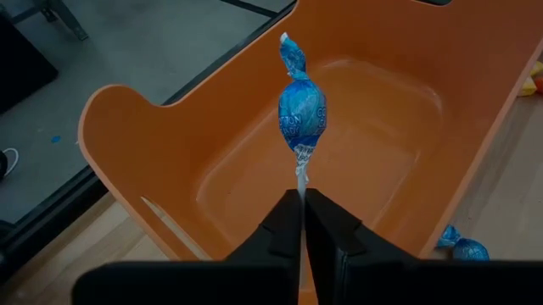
[INFO] the orange bin near x=372, y=127 depth estimate: 262 mm
[INFO] the spot at pixel x=351, y=204 vs the spot at pixel x=299, y=234 nearer: the spot at pixel x=299, y=234
[INFO] the spot at pixel x=36, y=127 depth (from camera): 1596 mm
[INFO] sensor-to-spot at pixel x=109, y=222 distance: 246 mm
[INFO] depth to the spot at pixel x=310, y=55: 301 mm
